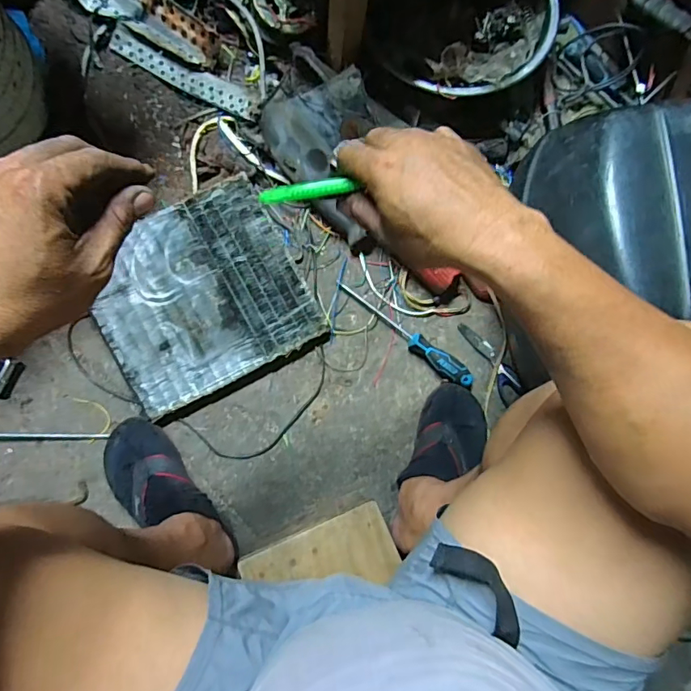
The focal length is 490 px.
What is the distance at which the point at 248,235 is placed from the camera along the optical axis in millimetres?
748

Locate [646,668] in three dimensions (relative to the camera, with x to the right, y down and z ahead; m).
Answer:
(0.233, 0.251, 0.385)

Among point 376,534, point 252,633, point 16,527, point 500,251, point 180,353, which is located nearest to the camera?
point 500,251

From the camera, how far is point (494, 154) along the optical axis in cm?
80.1

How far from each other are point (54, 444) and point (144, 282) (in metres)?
0.28

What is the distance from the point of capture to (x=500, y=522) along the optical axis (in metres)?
0.42

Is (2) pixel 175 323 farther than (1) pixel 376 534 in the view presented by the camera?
Yes

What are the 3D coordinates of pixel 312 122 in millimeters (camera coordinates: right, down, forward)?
(-51, -343, 752)

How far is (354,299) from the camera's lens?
2.573 feet

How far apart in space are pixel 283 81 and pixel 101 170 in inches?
23.52

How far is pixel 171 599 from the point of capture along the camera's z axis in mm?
408

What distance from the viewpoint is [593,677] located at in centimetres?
38.7

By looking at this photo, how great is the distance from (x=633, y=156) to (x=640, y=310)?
0.33m

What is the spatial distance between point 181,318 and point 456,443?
44.6 cm

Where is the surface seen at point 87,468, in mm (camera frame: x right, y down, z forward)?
(-390, 186, 726)

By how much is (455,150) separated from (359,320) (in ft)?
1.53

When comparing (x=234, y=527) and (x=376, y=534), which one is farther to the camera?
(x=234, y=527)

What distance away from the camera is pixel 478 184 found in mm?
305

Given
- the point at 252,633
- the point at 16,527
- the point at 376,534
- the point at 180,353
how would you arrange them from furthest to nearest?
the point at 180,353
the point at 376,534
the point at 252,633
the point at 16,527

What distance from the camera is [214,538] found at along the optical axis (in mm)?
651

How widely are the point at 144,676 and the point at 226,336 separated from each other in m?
0.46

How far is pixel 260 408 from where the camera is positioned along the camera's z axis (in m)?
0.76

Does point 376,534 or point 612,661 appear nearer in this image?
point 612,661
